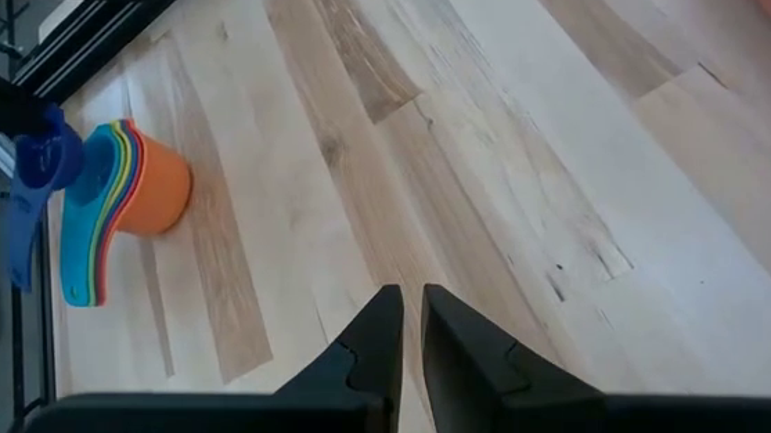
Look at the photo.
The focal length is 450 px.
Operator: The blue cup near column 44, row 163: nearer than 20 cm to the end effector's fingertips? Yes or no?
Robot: No
